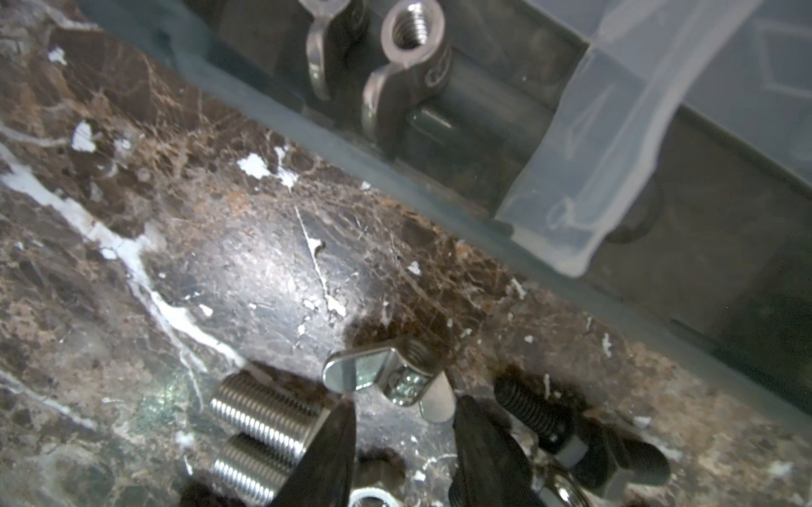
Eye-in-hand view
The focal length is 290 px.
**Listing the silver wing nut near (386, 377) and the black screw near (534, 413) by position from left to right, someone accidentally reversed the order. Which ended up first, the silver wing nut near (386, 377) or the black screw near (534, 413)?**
the black screw

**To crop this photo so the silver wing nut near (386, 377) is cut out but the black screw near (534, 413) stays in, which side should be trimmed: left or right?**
left

